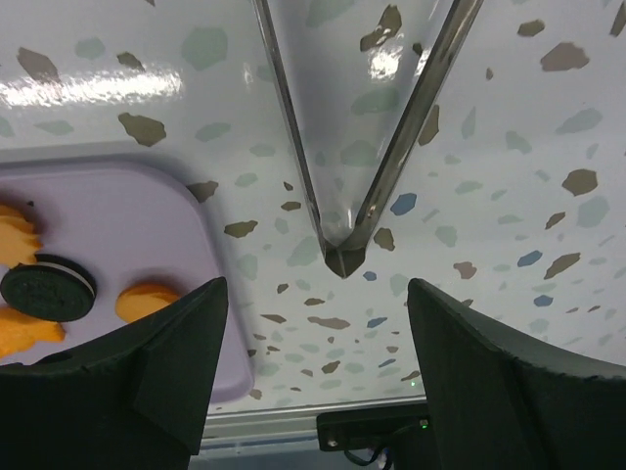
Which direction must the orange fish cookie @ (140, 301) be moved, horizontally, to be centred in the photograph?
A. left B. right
B
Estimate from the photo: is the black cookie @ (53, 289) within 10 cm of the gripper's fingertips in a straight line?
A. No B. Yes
A
